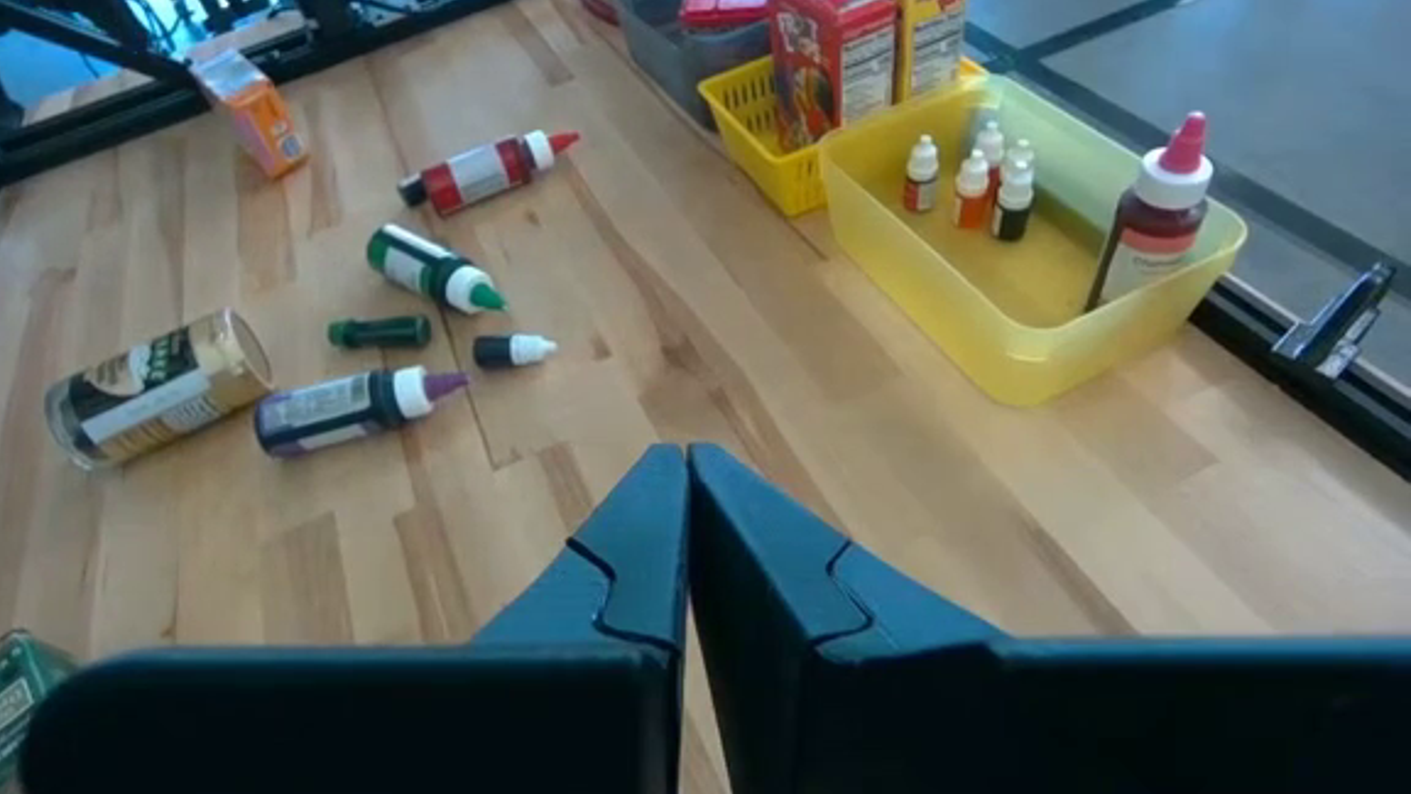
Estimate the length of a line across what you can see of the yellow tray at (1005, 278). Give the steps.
Actual size ≈ 18.9 cm
Edges: (909, 103), (1152, 346)
Size in pixels = sqrt((1152 - 909)^2 + (346 - 103)^2) = 344 px
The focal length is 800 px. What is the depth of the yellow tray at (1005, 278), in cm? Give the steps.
Depth = focal length * actual size / size in pixels = 800 * 18.9 / 344 = 44.0 cm
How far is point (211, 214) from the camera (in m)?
0.66
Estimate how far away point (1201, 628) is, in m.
0.31
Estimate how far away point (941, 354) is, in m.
0.42
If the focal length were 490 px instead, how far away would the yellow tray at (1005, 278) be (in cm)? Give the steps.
Depth = focal length * actual size / size in pixels = 490 * 18.9 / 344 = 26.9 cm
